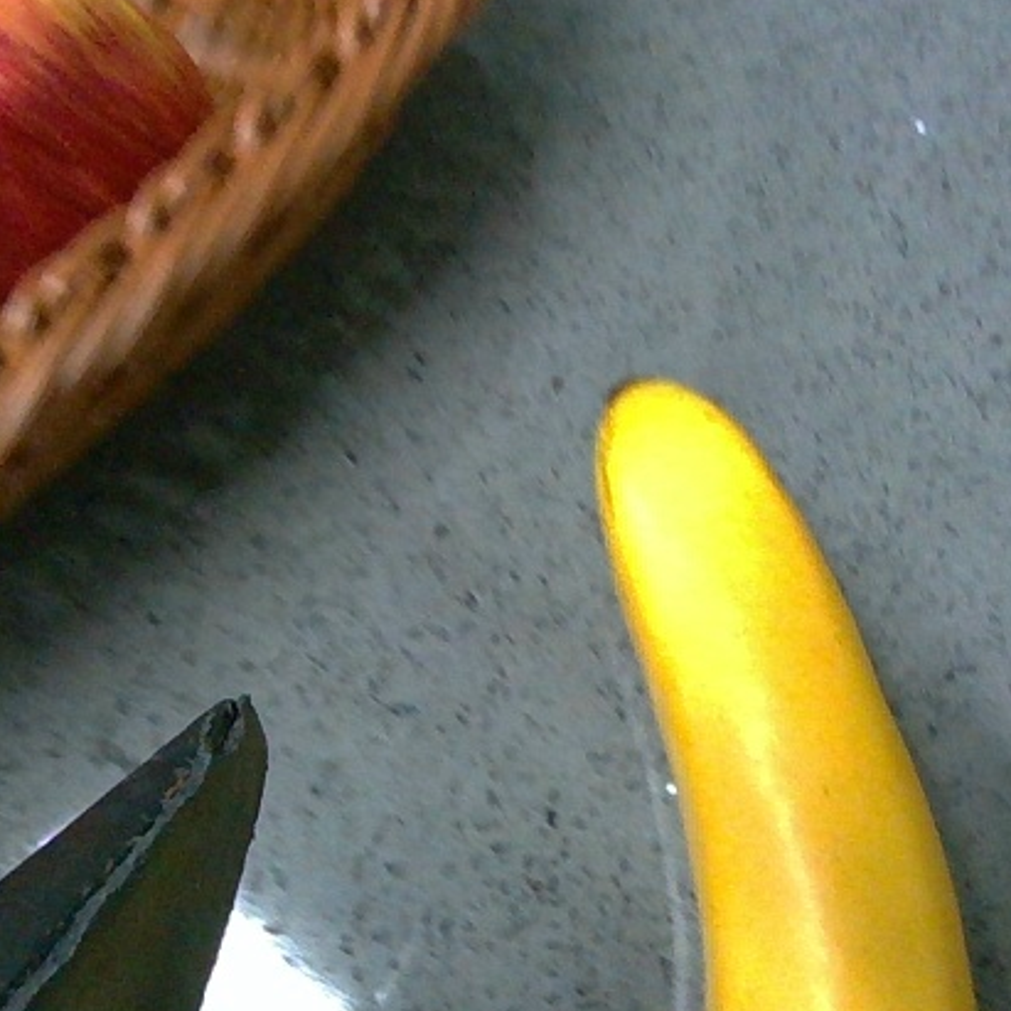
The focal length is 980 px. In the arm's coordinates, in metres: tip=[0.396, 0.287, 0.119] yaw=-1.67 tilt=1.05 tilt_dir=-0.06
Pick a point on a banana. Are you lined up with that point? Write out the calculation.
Banana: at (835, 953)
Going straight down, the gripper lands at: (616, 866)
Gap right in the picture ≈ 0.029 m
Gap up in the picture ≈ -0.017 m
Picture right, in the arm's axes = (cos(yaw), sin(yaw)) = (cos(-1.67), sin(-1.67)) = (-0.099, -0.995)
Picture up, in the arm's axes = (-sin(yaw), cos(yaw)) = (0.995, -0.099)
Move = gap right · picture right + gap up · picture up = 0.029 · (-0.099, -0.995) + (-0.017) · (0.995, -0.099) = (-0.020, -0.027) m
Target = tip + move = (0.396, 0.287) + (-0.020, -0.027) = (0.376, 0.260) m
Length of the move = √((-0.020)² + (-0.027)²) = 0.034 m
Lined up (within 0.02 m)? 0.034 ≥ 0.02, so no
